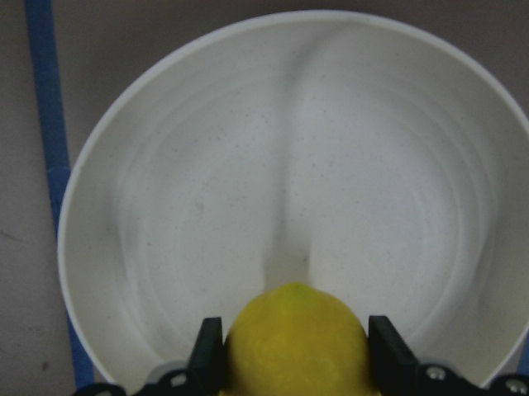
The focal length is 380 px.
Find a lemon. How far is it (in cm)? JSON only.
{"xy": [296, 342], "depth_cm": 12.5}
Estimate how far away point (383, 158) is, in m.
0.163
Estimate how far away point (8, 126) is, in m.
0.157
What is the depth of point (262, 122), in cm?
15.6
